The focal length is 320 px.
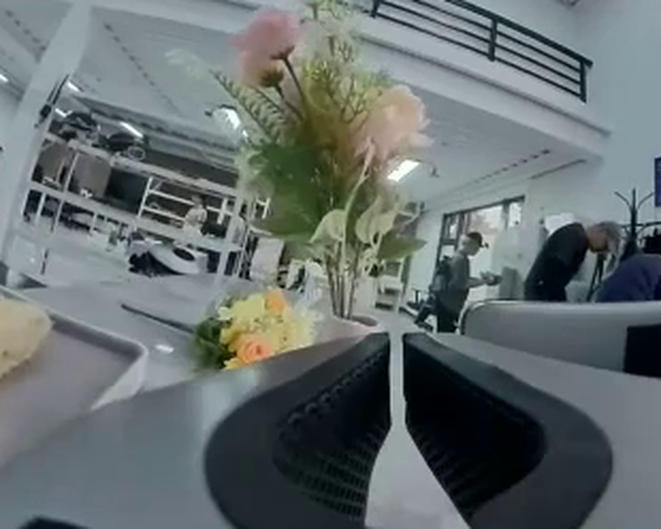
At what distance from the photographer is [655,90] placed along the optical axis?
169.2 cm

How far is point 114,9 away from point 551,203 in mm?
4982

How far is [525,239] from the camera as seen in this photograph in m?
3.12

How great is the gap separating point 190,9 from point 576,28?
445.5 cm

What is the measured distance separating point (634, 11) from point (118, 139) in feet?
17.08

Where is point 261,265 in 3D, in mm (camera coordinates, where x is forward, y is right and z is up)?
(6364, -1329, -39)

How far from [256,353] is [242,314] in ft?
0.18

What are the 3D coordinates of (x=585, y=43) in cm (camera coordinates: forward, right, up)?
(250.5, 305.9, 255.7)

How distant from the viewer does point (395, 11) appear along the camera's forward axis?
236.5 cm

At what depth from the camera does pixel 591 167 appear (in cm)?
256.5

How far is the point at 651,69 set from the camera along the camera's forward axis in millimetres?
1688

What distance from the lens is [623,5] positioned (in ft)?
6.04

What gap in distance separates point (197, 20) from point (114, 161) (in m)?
1.31

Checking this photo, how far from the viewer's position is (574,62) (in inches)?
99.21

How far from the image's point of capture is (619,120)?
2.15 m

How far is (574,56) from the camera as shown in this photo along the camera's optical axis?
2.43 metres

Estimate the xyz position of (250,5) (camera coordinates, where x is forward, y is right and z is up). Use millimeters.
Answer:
(2050, -739, 1994)
